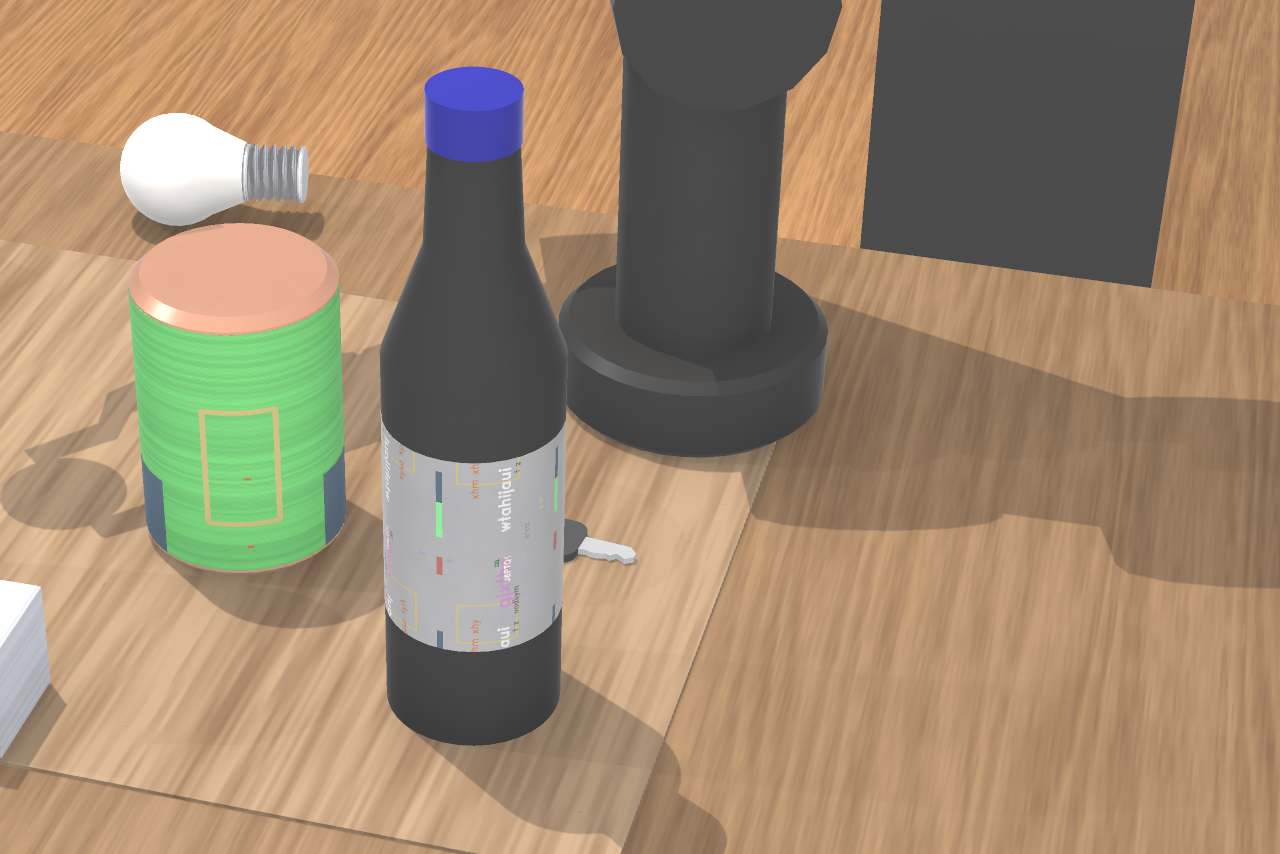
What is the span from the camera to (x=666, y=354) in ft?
3.583

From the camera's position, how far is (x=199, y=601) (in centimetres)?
100.7

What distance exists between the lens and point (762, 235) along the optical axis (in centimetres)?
107.5

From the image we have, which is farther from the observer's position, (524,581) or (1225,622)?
(1225,622)

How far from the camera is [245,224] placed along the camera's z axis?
1015mm

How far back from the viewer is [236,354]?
0.964m

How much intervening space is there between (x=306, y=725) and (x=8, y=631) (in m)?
0.105

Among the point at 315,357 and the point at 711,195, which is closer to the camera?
the point at 315,357

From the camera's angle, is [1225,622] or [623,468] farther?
[623,468]

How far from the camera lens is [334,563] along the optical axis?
3.375 feet

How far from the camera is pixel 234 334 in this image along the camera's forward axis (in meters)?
0.960

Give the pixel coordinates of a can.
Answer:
(239, 397)

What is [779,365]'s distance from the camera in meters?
1.088

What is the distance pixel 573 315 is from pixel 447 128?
284 millimetres

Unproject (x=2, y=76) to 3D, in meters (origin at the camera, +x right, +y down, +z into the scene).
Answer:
(-0.701, -0.386, 3.078)

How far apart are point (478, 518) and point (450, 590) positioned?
3.1 centimetres

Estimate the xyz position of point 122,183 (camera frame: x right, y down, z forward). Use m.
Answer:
(-0.226, -0.107, 1.224)

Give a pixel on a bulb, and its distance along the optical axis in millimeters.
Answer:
[204, 170], 1211 millimeters

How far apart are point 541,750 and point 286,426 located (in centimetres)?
14.9
